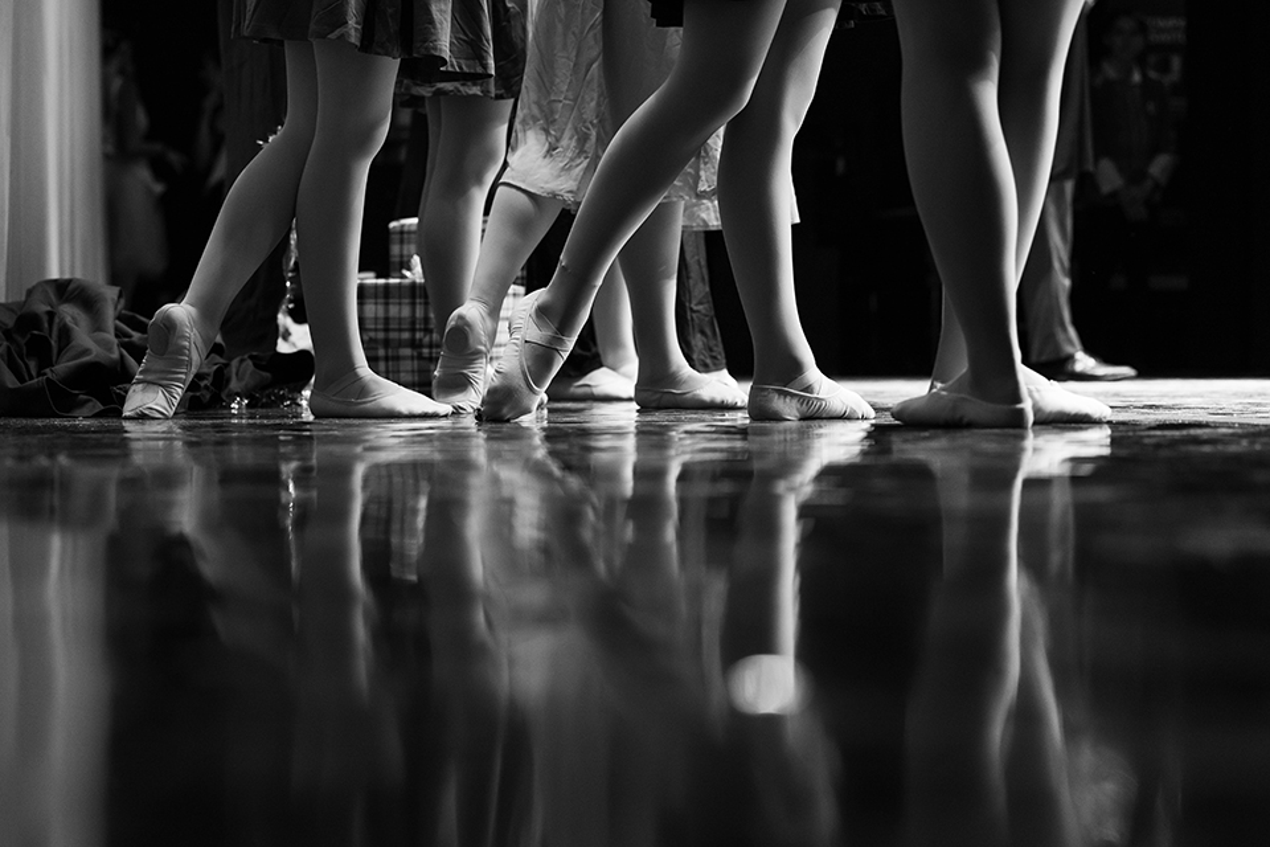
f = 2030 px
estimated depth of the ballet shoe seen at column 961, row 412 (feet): 8.6
